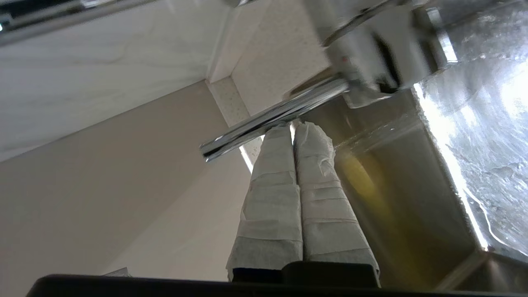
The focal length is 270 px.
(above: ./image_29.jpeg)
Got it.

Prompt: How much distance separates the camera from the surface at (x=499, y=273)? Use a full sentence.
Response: The z-distance from the camera to the surface at (x=499, y=273) is 414 millimetres.

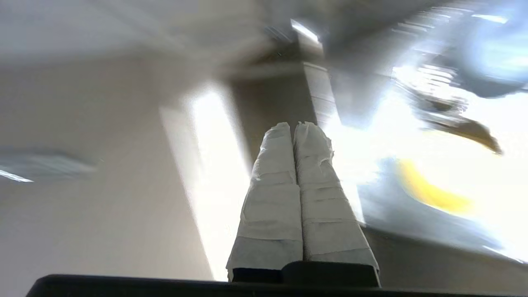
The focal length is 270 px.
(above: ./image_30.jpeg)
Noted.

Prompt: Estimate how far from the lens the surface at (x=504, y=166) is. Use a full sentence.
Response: Looking through the camera, the surface at (x=504, y=166) is about 358 millimetres away.

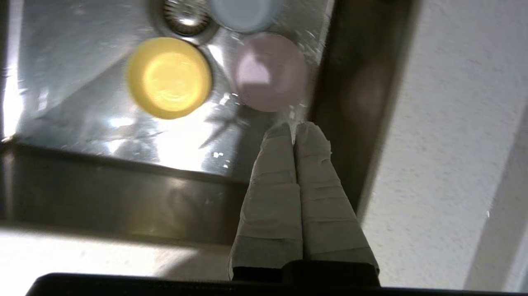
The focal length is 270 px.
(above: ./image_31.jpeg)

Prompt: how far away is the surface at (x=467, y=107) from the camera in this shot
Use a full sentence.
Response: The camera's distance to the surface at (x=467, y=107) comes out to 289 millimetres.

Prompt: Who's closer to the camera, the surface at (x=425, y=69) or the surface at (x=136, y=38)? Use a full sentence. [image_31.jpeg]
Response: The nearer to the camera, of the surface at (x=425, y=69) and the surface at (x=136, y=38), is the surface at (x=425, y=69).

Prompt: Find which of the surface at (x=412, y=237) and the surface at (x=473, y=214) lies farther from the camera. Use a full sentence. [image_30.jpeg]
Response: Between the surface at (x=412, y=237) and the surface at (x=473, y=214), the greater distance from the camera belongs to the surface at (x=412, y=237).

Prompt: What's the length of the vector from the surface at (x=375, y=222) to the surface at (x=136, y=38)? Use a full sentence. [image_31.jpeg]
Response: Measured point to point, the surface at (x=375, y=222) and the surface at (x=136, y=38) are 435 millimetres apart.

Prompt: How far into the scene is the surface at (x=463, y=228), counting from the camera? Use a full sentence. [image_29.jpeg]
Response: The surface at (x=463, y=228) lies at roughly 447 millimetres from the camera.

